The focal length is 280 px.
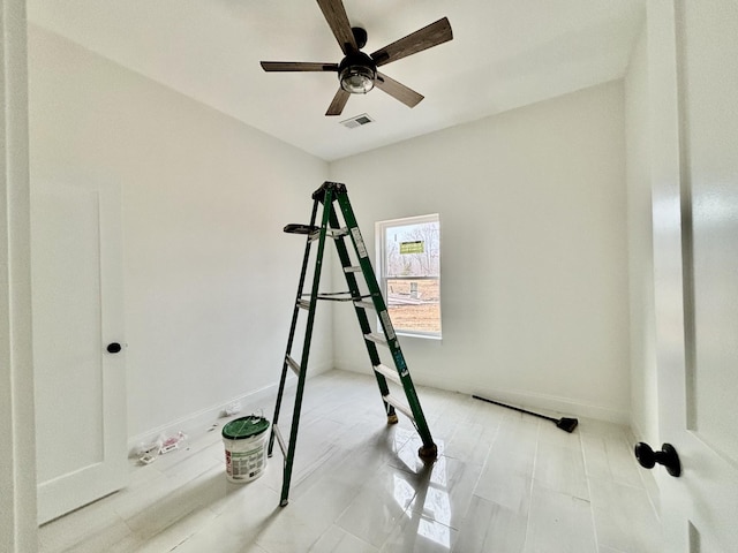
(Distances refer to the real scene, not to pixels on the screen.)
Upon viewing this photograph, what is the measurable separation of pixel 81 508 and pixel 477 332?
3.26 m

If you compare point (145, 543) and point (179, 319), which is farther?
point (179, 319)

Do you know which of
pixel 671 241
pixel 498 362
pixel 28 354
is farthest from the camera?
pixel 498 362

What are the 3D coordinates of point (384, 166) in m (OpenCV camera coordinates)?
(0.20, -1.40, 3.56)

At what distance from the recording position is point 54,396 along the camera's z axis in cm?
165

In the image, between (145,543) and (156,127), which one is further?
(156,127)

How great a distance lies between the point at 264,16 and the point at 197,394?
9.61ft

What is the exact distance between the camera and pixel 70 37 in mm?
1857

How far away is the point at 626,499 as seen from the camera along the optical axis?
162 centimetres

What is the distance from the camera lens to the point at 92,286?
5.85ft

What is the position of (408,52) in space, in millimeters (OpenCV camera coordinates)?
(237, -1339, 1666)

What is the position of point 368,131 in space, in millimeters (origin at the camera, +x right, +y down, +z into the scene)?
(-7, -1657, 3195)

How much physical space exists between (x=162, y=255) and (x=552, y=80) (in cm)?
360

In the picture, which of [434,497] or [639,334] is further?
[639,334]

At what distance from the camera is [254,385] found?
2982 millimetres

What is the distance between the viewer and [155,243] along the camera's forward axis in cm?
228

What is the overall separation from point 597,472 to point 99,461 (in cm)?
320

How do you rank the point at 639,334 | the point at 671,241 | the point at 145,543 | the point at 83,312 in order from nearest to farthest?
the point at 671,241, the point at 145,543, the point at 83,312, the point at 639,334

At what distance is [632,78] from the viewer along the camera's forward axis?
2096 mm

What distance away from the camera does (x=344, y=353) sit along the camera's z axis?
395cm

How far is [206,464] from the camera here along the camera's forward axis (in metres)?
2.02

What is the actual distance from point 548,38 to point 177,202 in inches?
123

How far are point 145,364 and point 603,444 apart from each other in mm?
3597
